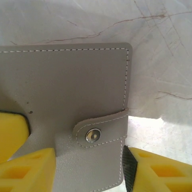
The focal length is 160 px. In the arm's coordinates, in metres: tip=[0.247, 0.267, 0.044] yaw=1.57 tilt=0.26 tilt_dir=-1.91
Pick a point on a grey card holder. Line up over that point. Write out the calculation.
Grey card holder: at (61, 84)
Spot straight below the gripper: (91, 150)
Offset right in the picture: about -0.016 m
Offset up in the picture: about 0.043 m
Picture right, in the arm's axes = (cos(yaw), sin(yaw)) = (cos(1.57), sin(1.57)) = (0.001, 1.000)
Picture up, in the arm's axes = (-sin(yaw), cos(yaw)) = (-1.000, 0.001)
Move = offset right * picture right + offset up * picture up = -0.016 * (0.001, 1.000) + 0.043 * (-1.000, 0.001) = (-0.043, -0.016) m
New position = tip + move = (0.247, 0.267) + (-0.043, -0.016) = (0.204, 0.251) m
Distance to move = sqrt((-0.043)^2 + (-0.016)^2) = 0.046 m
Already lined up (within 0.02 m)? 0.046 >= 0.02, so no
